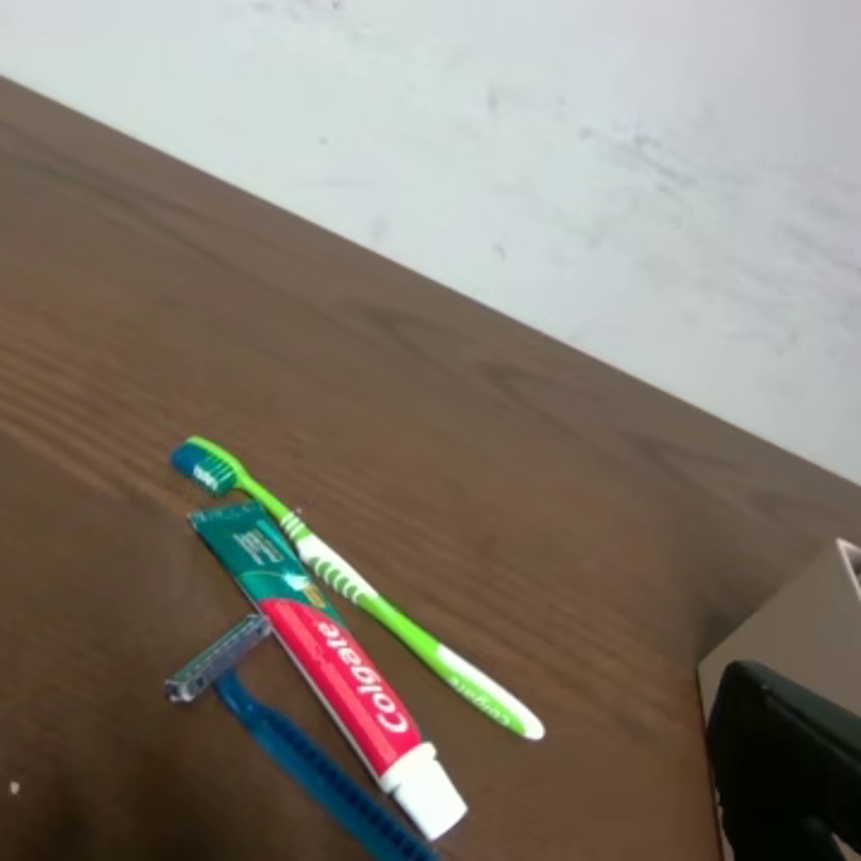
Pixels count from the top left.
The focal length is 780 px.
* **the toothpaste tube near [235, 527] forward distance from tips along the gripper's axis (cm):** 18.9
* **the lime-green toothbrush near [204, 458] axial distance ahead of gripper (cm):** 22.7
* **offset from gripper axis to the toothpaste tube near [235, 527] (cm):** left 3.5, down 9.7
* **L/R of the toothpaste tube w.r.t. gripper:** left
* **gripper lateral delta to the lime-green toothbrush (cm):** left 5.1
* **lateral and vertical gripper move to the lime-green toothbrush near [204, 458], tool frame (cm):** left 5.1, down 8.6
